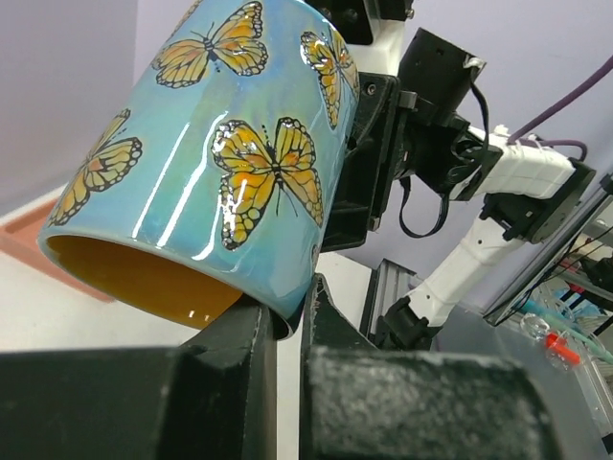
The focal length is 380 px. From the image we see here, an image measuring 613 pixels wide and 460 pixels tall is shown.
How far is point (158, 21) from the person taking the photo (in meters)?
0.814

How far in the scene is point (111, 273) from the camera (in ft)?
0.450

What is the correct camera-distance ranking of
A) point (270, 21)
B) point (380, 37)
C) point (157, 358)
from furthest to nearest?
point (380, 37), point (270, 21), point (157, 358)

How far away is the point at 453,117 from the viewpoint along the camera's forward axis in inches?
11.45

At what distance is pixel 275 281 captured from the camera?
101 mm

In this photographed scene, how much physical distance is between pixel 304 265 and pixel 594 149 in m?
0.844

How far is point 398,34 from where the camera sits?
0.724 feet

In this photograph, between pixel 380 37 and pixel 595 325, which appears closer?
pixel 380 37

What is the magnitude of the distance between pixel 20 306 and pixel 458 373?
702 mm

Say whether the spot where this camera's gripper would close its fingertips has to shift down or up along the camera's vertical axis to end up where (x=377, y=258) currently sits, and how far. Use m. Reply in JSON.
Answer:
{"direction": "down", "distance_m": 0.044}

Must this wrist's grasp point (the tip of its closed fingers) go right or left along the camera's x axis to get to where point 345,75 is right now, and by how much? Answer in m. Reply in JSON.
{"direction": "right", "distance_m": 0.020}

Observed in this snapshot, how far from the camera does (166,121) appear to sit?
0.099 m

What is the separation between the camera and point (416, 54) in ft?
0.871

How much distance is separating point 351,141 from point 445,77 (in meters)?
0.108

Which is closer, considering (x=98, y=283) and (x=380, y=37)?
(x=98, y=283)

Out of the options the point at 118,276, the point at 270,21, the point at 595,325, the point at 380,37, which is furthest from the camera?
the point at 595,325

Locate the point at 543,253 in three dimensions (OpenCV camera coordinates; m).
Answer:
(0.510, 0.041, 0.797)

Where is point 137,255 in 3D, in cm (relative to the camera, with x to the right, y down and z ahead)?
(-6.4, 0.8, 14.4)

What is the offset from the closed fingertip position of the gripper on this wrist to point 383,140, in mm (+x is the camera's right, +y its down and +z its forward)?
(51, -71, 68)

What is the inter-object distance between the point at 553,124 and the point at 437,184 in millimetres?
563

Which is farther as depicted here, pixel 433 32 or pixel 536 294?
pixel 536 294

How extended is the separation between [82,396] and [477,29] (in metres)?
0.819

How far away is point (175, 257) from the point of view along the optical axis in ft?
0.283

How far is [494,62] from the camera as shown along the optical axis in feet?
2.282

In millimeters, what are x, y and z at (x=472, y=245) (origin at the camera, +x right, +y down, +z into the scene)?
(249, 17, 555)

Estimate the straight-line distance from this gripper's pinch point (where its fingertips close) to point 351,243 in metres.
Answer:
0.090

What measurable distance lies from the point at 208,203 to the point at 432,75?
9.13 inches
